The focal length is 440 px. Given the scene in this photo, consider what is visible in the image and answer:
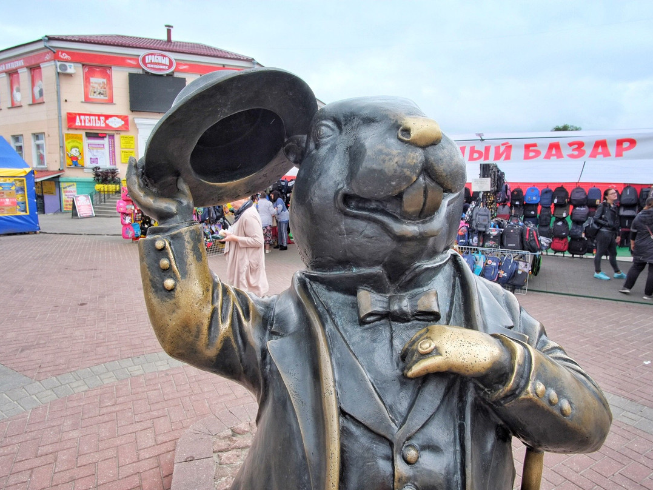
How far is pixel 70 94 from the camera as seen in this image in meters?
22.4

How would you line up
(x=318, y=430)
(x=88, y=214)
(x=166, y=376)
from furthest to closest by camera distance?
(x=88, y=214) → (x=166, y=376) → (x=318, y=430)

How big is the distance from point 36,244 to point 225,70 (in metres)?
13.9

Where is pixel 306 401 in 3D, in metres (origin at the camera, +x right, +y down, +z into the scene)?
(-0.05, 0.43, 1.21)

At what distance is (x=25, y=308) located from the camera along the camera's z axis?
6.77 metres

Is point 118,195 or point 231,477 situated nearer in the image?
point 231,477

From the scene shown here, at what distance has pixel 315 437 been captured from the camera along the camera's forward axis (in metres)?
1.17

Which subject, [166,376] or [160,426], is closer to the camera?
[160,426]

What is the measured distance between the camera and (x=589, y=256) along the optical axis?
1225 cm

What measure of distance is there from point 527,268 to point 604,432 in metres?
7.45

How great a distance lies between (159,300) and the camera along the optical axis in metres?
1.24

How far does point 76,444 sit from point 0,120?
92.2 ft

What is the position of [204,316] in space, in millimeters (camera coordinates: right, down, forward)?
(-351, 206, 1275)

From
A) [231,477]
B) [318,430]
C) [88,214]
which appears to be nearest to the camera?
[318,430]

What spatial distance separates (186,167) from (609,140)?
8364 mm

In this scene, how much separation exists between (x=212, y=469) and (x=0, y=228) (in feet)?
47.9

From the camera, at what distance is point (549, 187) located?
36.8ft

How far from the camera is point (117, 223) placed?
59.9 feet

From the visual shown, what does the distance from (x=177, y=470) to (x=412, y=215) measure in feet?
9.04

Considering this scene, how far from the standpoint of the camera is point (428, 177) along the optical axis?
1.24 m

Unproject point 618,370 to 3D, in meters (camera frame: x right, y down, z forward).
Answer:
(3.22, 1.38, 4.90)

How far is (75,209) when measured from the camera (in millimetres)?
20040

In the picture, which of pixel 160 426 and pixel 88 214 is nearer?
pixel 160 426
